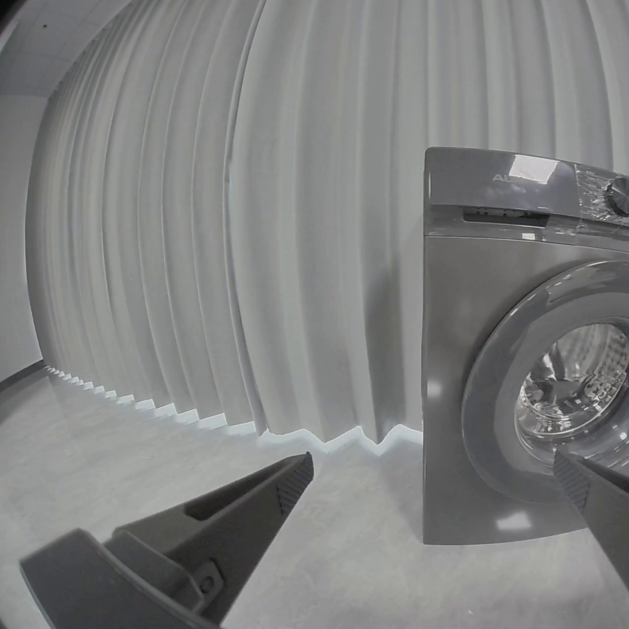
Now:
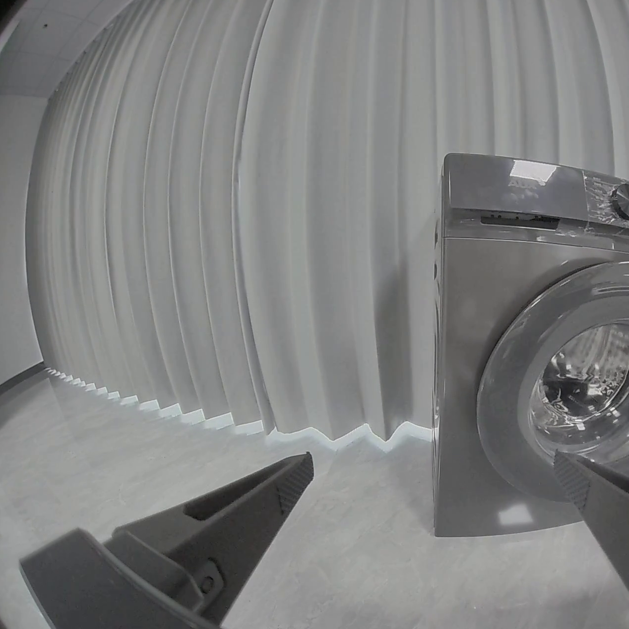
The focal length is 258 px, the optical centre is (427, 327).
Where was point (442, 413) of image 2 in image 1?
[426, 417]
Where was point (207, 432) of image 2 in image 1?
[200, 432]
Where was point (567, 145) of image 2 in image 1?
[564, 140]
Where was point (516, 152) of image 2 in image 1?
[508, 147]
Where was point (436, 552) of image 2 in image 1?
[424, 560]
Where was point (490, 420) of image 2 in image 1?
[475, 430]
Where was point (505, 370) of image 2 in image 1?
[489, 377]
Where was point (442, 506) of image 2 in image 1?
[430, 513]
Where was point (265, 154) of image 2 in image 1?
[256, 153]
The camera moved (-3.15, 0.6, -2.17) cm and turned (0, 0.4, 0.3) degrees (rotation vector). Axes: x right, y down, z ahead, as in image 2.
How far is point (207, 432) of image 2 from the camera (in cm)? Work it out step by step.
In image 1: (200, 432)
Lens distortion: too large to triangulate
Depth by eye ≈ 88.7 cm
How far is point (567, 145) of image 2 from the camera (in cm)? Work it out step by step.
In image 1: (564, 140)
Lens distortion: too large to triangulate
Depth by eye ≈ 68.5 cm
